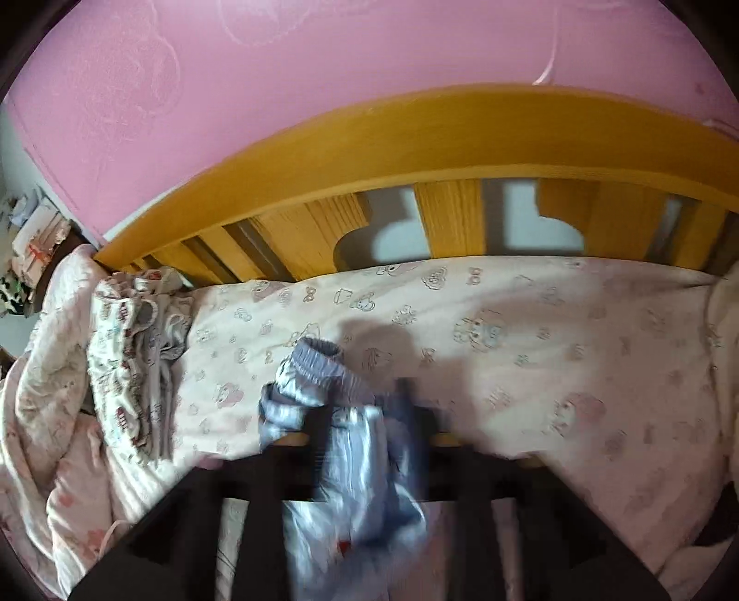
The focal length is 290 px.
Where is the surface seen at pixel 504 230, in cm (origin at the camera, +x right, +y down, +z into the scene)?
(10.2, -6.0, 19.3)

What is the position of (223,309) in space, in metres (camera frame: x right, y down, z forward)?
(-0.177, -0.001, 0.314)

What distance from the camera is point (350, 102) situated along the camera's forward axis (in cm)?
15.5

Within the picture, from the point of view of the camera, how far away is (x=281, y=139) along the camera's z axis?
6.12 inches

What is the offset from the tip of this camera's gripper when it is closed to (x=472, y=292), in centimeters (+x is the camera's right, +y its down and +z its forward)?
(7.5, -4.9, 7.1)

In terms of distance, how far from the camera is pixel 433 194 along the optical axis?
0.172m

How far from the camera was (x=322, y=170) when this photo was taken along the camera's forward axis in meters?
0.171

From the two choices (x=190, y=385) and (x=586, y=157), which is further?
(x=190, y=385)

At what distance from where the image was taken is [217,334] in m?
0.305

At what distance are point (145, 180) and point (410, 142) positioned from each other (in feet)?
1.096

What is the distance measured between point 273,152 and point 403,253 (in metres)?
0.144

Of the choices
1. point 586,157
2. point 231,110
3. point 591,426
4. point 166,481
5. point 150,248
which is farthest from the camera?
point 150,248

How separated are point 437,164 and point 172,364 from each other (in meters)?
0.382

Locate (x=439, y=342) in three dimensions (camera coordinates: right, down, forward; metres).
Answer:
(0.051, 0.024, 0.201)

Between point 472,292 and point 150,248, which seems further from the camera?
point 150,248

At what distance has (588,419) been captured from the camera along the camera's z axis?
0.447 ft

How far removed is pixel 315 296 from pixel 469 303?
0.143 m

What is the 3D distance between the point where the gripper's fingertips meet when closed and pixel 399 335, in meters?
0.091

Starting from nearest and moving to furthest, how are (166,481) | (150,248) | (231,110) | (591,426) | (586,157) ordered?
(586,157), (591,426), (231,110), (166,481), (150,248)

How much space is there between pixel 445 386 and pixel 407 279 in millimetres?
90

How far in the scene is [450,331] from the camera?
0.200 meters

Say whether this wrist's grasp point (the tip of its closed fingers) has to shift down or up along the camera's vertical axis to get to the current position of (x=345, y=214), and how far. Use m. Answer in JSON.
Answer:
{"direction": "up", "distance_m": 0.107}

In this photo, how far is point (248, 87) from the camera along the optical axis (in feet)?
0.495

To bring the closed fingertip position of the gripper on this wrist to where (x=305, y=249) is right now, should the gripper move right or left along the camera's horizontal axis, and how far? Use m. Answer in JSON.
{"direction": "left", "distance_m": 0.058}

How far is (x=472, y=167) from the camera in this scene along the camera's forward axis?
143mm

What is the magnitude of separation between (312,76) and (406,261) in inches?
7.07

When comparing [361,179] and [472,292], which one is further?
[472,292]
